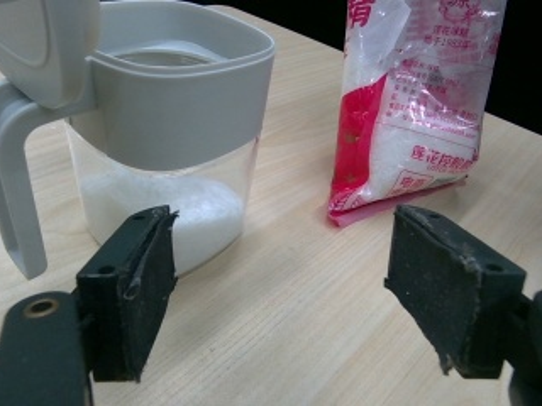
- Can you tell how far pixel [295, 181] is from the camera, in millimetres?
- The depth is 258 mm.
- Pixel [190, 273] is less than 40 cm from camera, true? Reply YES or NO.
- YES
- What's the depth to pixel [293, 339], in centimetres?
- Roughly 16.5 cm from the viewpoint.
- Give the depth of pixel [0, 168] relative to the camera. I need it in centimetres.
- Close to 10.7 cm.
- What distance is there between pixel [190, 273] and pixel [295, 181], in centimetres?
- Just about 10.7 cm.
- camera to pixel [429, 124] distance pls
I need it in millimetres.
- Approximately 238 mm.
